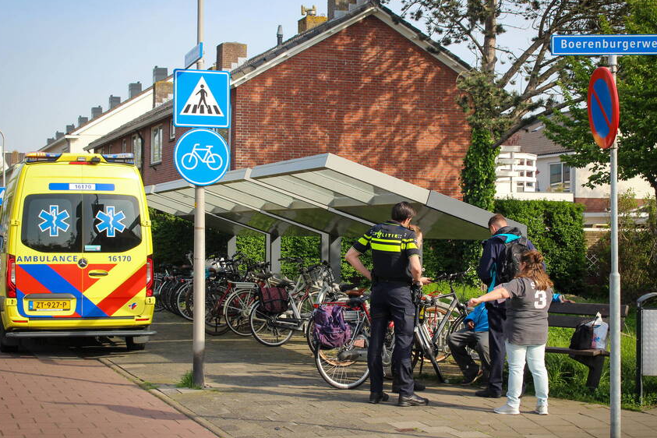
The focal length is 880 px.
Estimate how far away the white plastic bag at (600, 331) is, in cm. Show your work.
Edges: (599, 312), (598, 349)
Real span ≈ 37.0 cm
Span in the image = √((599 − 598)² + (349 − 312)²) = 37 px
Depth = focal length × real span / span in the image = 880 × 37.0 / 37 = 880.0 cm
